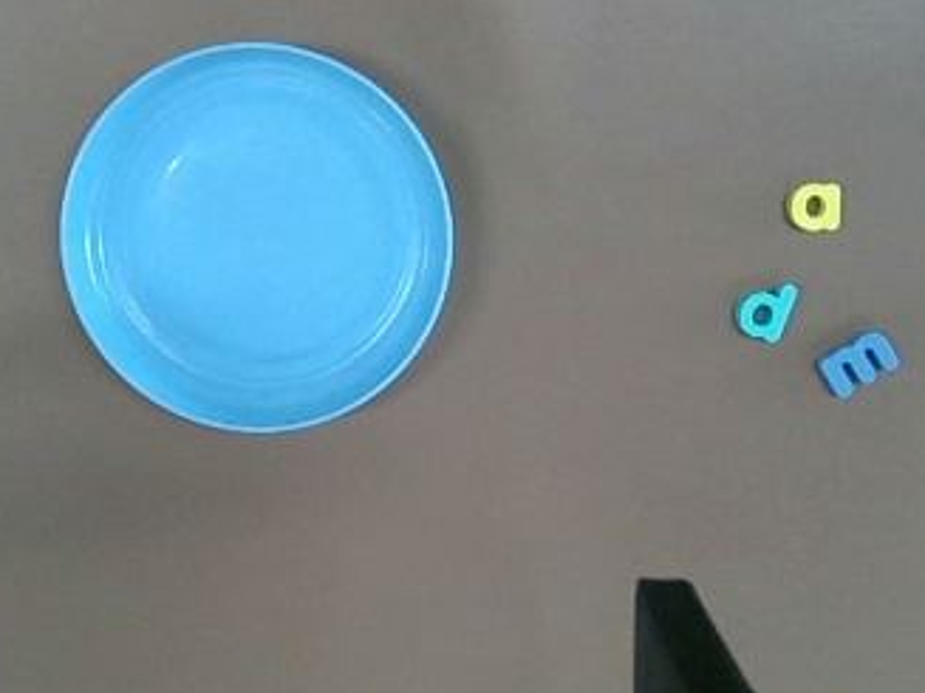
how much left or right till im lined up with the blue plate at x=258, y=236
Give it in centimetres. Left by 5.6 centimetres.
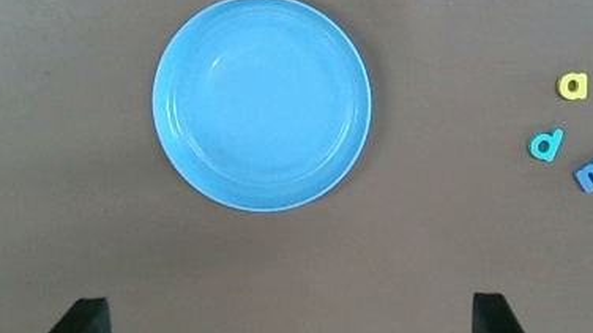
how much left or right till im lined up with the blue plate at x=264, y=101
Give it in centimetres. Left by 5.5 centimetres.
